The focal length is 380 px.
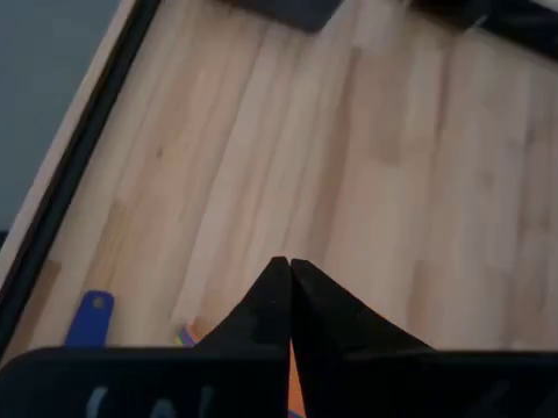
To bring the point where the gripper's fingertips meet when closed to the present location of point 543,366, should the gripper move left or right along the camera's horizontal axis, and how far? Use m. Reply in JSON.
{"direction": "right", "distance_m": 0.020}

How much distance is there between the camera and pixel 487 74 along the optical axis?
56.1 centimetres

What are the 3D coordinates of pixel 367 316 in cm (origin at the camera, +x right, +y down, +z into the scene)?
(1.6, 2.0, 7.0)

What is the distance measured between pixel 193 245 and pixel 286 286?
321 millimetres

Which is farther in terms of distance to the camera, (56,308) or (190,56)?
(190,56)

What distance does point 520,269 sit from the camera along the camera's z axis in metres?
0.490

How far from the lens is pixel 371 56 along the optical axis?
51.4 centimetres

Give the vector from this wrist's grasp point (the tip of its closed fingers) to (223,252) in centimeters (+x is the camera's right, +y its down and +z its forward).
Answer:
(-6.4, 2.6, 28.7)

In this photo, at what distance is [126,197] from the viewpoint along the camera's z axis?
1.259 ft

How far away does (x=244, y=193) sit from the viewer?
41.9 centimetres

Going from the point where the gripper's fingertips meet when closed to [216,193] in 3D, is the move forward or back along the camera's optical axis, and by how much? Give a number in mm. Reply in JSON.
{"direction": "forward", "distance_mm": 301}

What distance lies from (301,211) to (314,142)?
0.090 m

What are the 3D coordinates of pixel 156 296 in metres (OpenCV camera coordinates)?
(-0.123, 0.088, 0.368)

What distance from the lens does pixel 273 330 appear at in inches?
2.52

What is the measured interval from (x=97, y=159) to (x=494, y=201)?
0.490 metres

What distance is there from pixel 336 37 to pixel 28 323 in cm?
48.7

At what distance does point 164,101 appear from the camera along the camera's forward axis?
16.58 inches

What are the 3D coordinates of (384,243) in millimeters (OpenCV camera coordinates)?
(123, 40, 449)

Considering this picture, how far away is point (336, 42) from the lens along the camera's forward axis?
1.657 feet

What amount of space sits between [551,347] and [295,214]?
0.359 meters

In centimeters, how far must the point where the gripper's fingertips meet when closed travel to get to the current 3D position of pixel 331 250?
32.6

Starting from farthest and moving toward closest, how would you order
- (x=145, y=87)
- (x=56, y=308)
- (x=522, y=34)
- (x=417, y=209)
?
(x=522, y=34) → (x=417, y=209) → (x=145, y=87) → (x=56, y=308)

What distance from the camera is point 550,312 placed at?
48.5 cm

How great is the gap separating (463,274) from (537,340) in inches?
4.85

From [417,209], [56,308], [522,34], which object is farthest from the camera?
[522,34]

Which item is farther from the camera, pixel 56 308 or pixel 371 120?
pixel 371 120

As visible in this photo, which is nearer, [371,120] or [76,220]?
[76,220]
